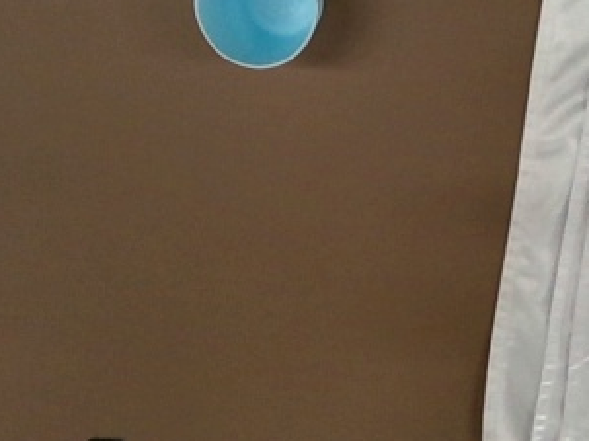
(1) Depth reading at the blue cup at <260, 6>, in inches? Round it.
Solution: 21in.
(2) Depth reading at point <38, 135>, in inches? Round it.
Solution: 24in.
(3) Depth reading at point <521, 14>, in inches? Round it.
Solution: 20in.
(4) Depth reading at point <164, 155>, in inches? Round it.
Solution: 23in.
